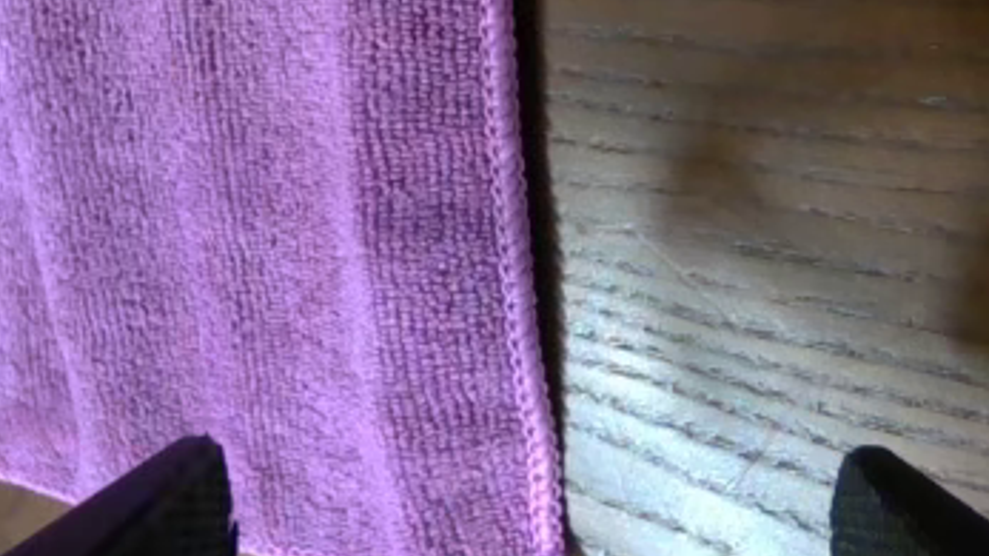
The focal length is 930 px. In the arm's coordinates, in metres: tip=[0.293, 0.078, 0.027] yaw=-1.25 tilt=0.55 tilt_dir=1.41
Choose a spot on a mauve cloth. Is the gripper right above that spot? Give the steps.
Mauve cloth: at (75, 166)
Spot straight below the gripper: (663, 385)
Gap right in the image ≈ -0.126 m
Gap up in the image ≈ 0.020 m
Image right, in the arm's axes = (cos(yaw), sin(yaw)) = (cos(-1.25), sin(-1.25)) = (0.315, -0.949)
Image up, in the arm's axes = (-sin(yaw), cos(yaw)) = (0.949, 0.315)
Move = gap right × image right + gap up × image up = -0.126 × (0.315, -0.949) + 0.020 × (0.949, 0.315) = (-0.021, 0.126) m
New position = tip + move = (0.293, 0.078) + (-0.021, 0.126) = (0.272, 0.204) m
Length of the move = √((-0.021)² + 0.126²) = 0.128 m
Lined up (within 0.02 m)? 0.128 ≥ 0.02, so no
